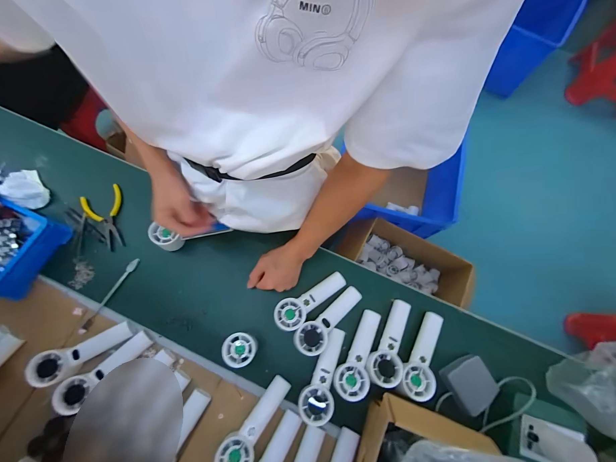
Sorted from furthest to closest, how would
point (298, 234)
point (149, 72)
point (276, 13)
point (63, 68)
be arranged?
point (63, 68)
point (298, 234)
point (149, 72)
point (276, 13)

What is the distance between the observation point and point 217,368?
503mm

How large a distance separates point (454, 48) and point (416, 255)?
44.02 inches

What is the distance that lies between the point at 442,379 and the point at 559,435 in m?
0.166

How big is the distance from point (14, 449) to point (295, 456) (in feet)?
1.595

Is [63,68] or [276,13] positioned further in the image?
[63,68]

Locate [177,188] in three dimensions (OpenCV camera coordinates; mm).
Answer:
(-214, -69, 427)

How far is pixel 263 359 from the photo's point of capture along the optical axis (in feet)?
1.714

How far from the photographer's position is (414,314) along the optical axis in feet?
1.731

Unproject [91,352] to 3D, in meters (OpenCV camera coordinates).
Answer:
(-0.402, 0.226, 0.484)

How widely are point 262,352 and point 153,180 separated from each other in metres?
0.380

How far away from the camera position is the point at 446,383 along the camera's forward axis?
488 millimetres

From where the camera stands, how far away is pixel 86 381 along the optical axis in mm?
452

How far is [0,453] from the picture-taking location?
1.475 ft

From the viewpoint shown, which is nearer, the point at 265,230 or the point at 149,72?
the point at 149,72

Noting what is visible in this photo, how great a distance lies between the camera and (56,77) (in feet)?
3.373

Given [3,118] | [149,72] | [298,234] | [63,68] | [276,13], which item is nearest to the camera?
[276,13]

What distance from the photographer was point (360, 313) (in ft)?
1.719

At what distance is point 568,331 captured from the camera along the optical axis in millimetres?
1164

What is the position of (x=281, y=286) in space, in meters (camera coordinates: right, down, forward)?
(-0.051, 0.109, 0.505)

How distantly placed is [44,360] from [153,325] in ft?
0.550

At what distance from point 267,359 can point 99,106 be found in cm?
130.0

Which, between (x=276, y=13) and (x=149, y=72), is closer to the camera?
(x=276, y=13)
